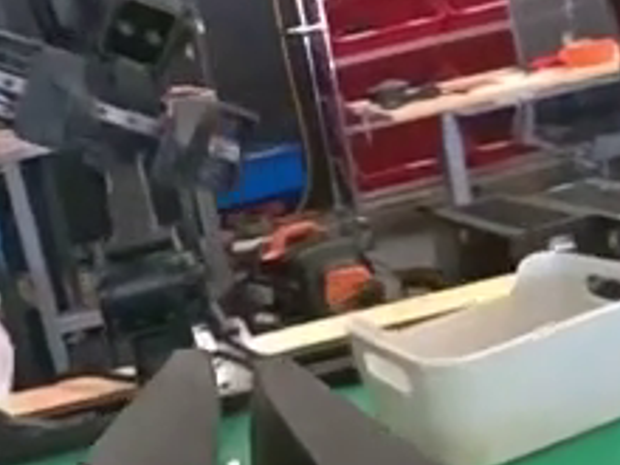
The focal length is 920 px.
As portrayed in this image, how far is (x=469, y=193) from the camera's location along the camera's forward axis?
141.99 inches

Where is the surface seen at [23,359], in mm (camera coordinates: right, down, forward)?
(-866, 386, 2669)

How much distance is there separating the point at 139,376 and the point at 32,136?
11.59 inches

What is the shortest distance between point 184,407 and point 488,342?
68.2 centimetres

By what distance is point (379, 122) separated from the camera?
11.241 feet

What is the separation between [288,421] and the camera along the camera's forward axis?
0.088 metres

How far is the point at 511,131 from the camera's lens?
12.199 feet

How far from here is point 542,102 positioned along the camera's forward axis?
12.089 feet

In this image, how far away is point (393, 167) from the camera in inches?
150.70

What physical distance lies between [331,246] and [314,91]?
5.428 ft

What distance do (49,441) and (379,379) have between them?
0.277 metres

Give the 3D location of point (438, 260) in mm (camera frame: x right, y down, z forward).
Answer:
(363, 83, 2792)

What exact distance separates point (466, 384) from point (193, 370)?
19.63 inches

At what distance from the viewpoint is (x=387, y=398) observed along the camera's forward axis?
654 mm

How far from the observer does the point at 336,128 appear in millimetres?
3824

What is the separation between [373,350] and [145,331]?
20.1 cm

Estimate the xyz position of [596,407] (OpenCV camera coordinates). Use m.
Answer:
(0.180, 0.113, 0.626)

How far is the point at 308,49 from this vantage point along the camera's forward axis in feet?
12.723
